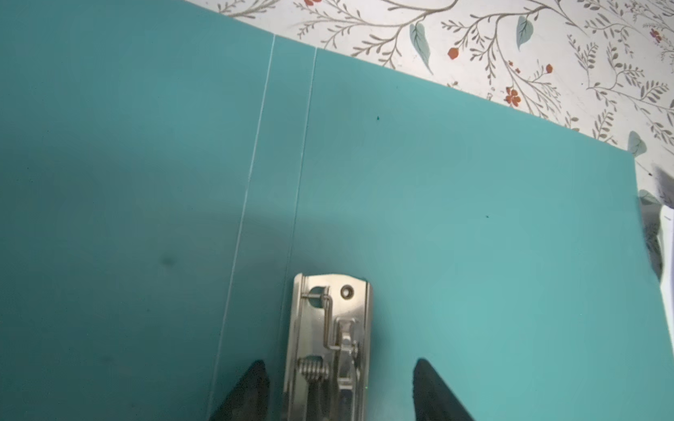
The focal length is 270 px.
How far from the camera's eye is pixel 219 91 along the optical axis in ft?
0.394

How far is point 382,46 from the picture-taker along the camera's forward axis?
6.16 inches

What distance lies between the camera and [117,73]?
110 mm

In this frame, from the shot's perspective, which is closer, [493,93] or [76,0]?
[76,0]

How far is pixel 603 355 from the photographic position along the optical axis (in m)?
0.143

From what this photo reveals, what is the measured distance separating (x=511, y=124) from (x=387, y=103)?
3.34 inches

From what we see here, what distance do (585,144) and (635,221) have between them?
2.25 inches

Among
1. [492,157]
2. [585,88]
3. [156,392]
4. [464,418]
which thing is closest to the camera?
[464,418]

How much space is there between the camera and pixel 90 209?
3.74 inches

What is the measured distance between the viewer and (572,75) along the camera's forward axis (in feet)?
0.671

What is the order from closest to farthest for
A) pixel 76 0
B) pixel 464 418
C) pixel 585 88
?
pixel 464 418 → pixel 76 0 → pixel 585 88

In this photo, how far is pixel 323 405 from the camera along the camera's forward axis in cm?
9.5

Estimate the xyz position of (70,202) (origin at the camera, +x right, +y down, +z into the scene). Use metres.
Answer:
(-0.092, -0.003, 0.094)

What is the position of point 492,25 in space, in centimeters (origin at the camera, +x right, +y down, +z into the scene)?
(10.7, -11.9, 19.1)

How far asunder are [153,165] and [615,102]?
31.2cm

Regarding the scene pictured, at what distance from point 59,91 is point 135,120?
26 mm

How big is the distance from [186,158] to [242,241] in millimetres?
38

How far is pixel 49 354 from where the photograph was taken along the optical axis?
82 mm

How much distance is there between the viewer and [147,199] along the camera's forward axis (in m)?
0.101

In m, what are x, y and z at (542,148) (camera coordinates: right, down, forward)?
(0.129, -0.036, 0.172)

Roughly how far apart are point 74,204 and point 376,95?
134mm

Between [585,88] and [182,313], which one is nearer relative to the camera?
[182,313]

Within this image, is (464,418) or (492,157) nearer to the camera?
(464,418)
